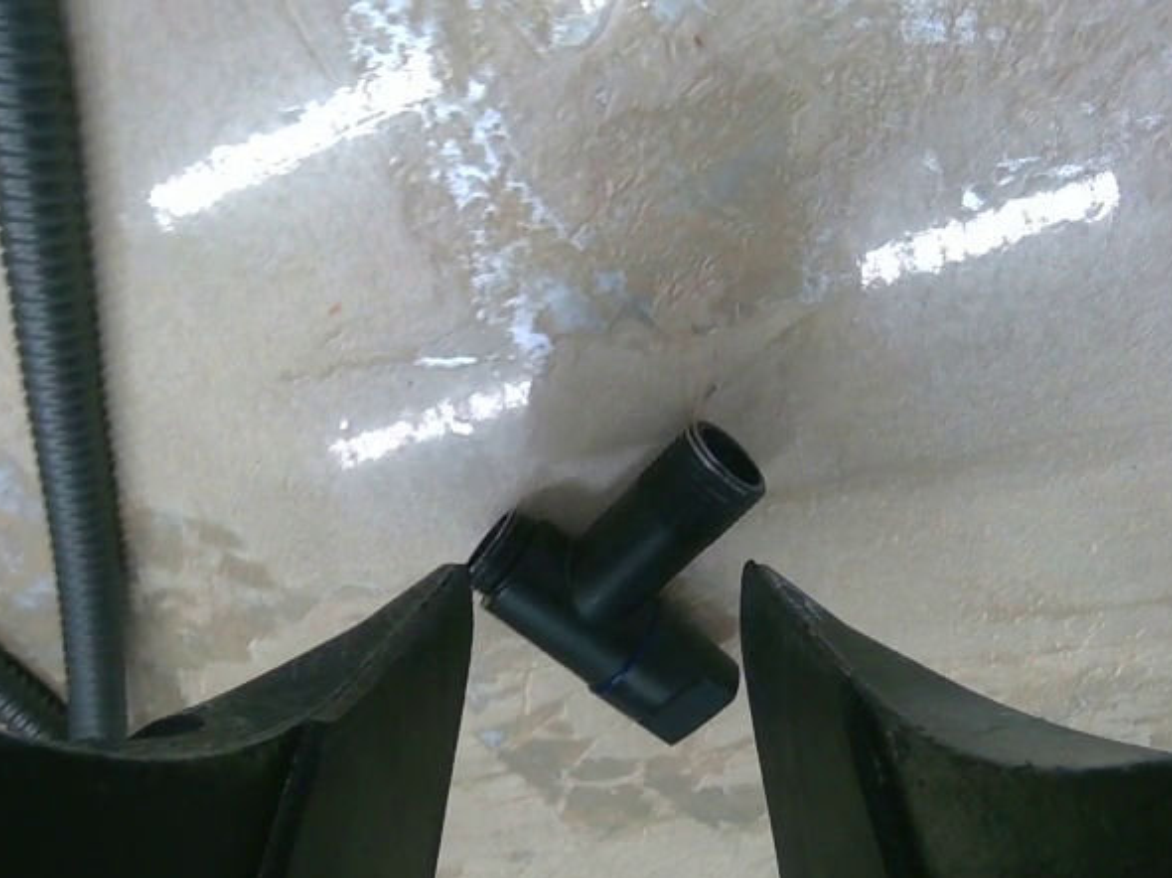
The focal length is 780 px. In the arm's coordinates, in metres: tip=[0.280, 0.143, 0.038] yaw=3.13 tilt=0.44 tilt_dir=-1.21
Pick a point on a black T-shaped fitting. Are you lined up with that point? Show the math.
Black T-shaped fitting: at (626, 567)
Where the gripper would land: (612, 556)
Offset right in the image ≈ 0.002 m
Offset up in the image ≈ -0.002 m
Image right, in the arm's axes = (cos(yaw), sin(yaw)) = (cos(3.13), sin(3.13)) = (-1.000, 0.012)
Image up, in the arm's axes = (-sin(yaw), cos(yaw)) = (-0.012, -1.000)
Move = offset right · image right + offset up · image up = 0.002 · (-1.000, 0.012) + (-0.002) · (-0.012, -1.000) = (-0.002, 0.002) m
Goal = tip + move = (0.280, 0.143) + (-0.002, 0.002) = (0.278, 0.145) m
Distance to move = √((-0.002)² + 0.002²) = 0.003 m
Lined up (within 0.02 m)? 0.003 < 0.02, so yes
